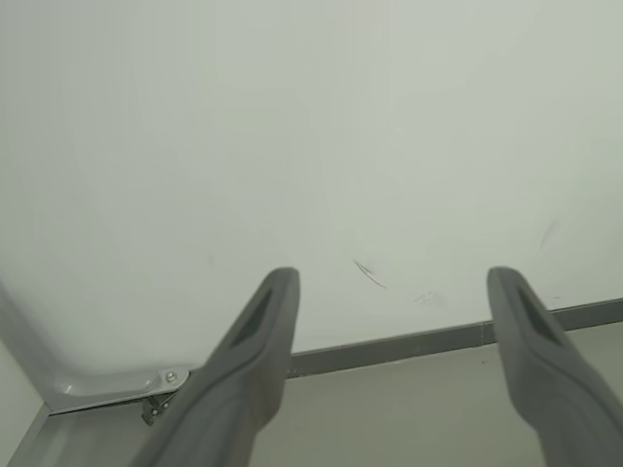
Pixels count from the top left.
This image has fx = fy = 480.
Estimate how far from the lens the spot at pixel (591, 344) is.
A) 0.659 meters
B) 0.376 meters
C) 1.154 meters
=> A
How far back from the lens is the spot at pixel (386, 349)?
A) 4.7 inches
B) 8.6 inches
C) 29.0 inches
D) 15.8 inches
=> C
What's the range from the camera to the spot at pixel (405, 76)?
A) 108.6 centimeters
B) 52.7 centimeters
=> B
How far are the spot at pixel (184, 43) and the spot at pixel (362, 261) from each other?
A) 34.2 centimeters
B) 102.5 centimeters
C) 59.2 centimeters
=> A
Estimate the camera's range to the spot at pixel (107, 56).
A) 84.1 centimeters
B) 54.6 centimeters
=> B
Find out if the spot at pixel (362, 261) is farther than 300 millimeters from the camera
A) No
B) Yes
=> B
